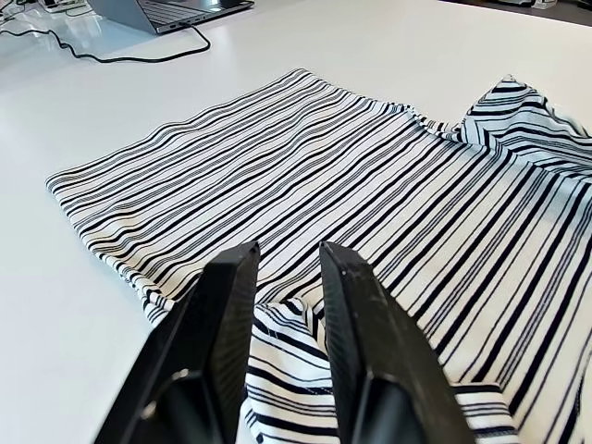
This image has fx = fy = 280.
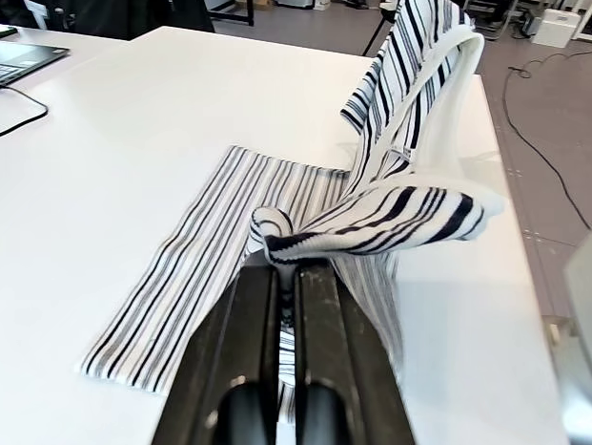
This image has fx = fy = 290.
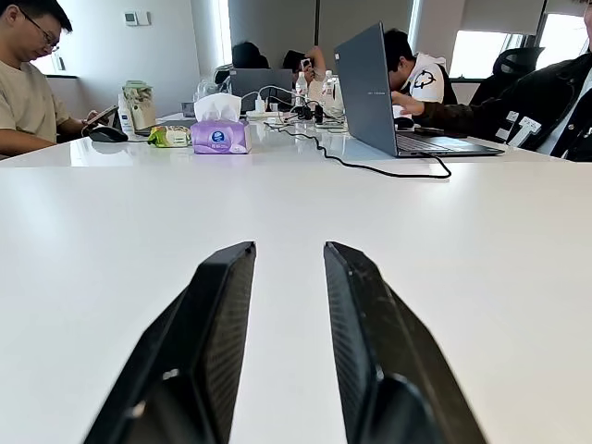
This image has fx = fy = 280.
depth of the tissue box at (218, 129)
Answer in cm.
60.1 centimetres
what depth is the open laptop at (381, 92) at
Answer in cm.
57.8 centimetres
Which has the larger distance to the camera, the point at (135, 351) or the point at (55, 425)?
the point at (55, 425)
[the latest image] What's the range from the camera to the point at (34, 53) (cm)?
89.3 centimetres
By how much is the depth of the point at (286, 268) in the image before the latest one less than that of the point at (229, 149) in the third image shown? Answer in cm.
54.4 centimetres
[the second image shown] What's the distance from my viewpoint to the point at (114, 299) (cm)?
26.6 centimetres
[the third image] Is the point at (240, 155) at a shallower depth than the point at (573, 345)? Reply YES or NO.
NO
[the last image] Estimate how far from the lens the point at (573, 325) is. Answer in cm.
18.1 centimetres
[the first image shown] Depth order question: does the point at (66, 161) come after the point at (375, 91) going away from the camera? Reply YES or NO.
NO
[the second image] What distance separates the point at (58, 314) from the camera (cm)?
25.4 centimetres
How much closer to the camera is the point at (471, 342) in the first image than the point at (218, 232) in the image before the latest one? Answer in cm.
17.8 centimetres
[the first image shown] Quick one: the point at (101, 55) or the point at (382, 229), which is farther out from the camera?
the point at (101, 55)
